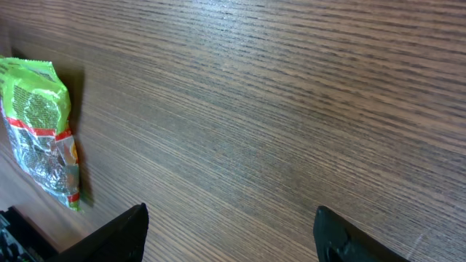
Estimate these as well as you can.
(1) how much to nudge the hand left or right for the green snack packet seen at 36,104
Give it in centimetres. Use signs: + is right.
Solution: -18.7
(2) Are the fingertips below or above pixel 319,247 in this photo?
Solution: above
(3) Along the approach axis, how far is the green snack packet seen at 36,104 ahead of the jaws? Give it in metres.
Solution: 0.141
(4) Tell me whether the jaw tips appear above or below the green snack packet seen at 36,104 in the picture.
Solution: below
